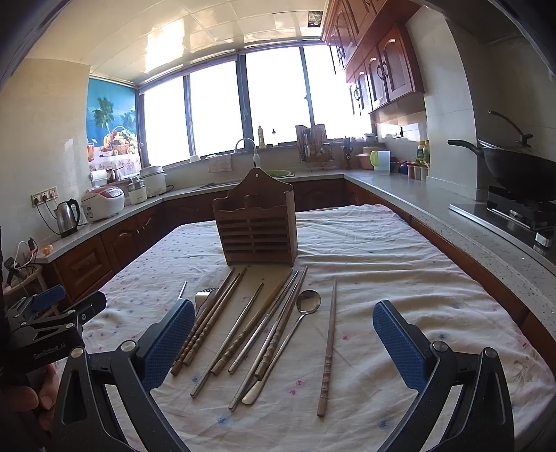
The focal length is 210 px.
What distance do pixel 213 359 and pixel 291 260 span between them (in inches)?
9.29

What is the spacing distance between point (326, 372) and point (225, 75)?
2.560 meters

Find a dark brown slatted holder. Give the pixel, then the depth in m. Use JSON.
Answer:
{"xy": [257, 229], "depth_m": 0.391}

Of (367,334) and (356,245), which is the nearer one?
(367,334)

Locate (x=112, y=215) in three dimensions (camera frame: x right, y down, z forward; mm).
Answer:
(-1134, -155, 1087)

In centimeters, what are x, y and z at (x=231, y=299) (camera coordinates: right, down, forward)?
(-7.9, 9.5, 32.2)

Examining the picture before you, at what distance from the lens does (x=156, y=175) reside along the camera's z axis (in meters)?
1.737

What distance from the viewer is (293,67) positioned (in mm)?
1706

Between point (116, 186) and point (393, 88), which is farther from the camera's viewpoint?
point (116, 186)

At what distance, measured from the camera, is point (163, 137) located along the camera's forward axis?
201.8 centimetres

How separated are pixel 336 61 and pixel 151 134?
2.183 m

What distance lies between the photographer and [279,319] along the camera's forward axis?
0.878 feet

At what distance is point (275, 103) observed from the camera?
73.66 inches

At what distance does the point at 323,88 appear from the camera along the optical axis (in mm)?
1782

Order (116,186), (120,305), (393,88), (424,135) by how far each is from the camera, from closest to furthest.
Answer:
(120,305) < (393,88) < (424,135) < (116,186)

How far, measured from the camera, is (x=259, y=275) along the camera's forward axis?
15.01 inches

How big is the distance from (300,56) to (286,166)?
1291 millimetres

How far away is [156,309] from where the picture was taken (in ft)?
0.976

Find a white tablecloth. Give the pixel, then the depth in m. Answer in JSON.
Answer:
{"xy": [382, 278], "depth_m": 0.320}
